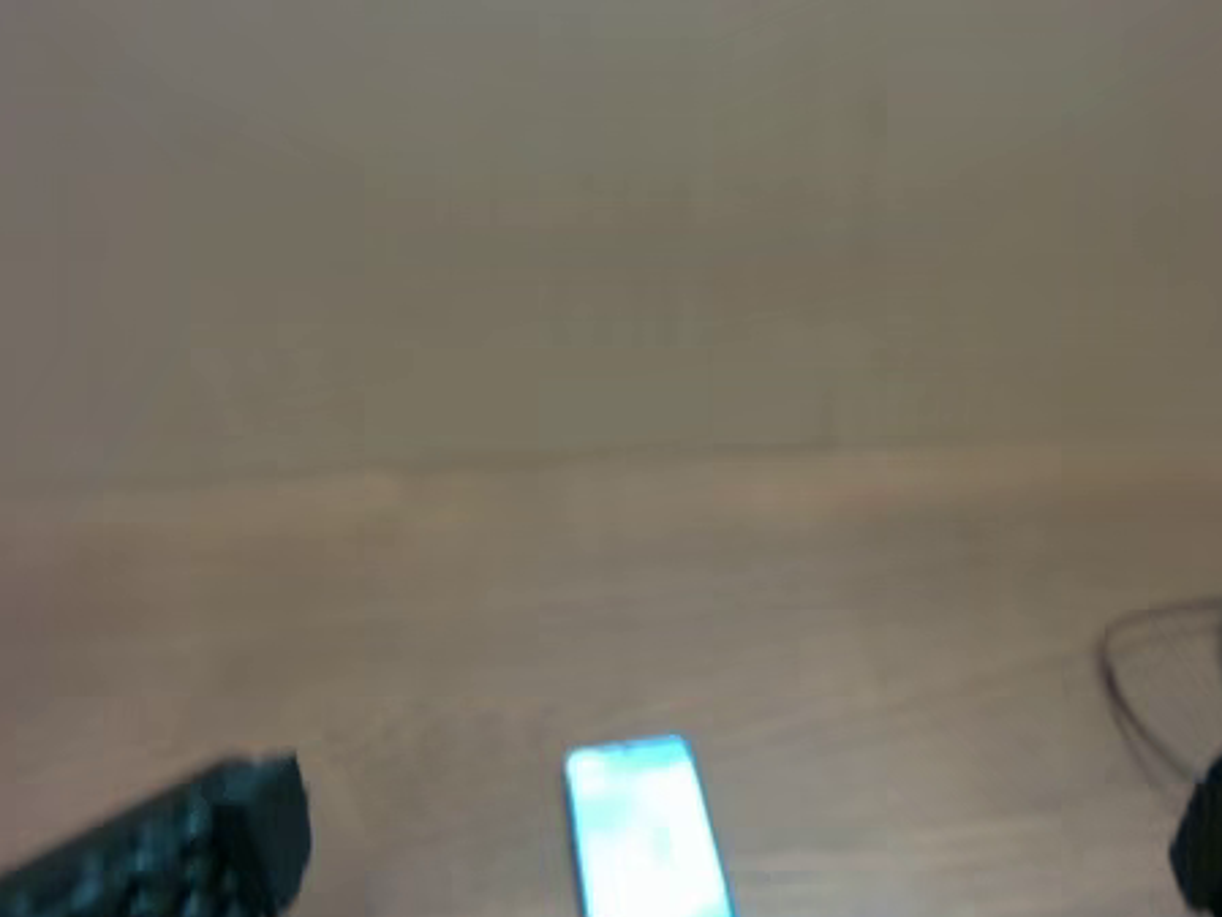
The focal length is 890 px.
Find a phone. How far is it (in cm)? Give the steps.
Location: (654, 896)
Endpoints: (581, 873), (716, 855)
Size in pixels = √((716 − 581)² + (873 − 855)²) = 136 px
Physical size ≈ 7.2 cm
Distance from the camera = focal length × physical size ÷ size in pixels = 890 × 7.2 ÷ 136 = 47.1 cm
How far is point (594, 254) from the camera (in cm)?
65.3
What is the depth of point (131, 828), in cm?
7.7
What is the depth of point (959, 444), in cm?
83.9
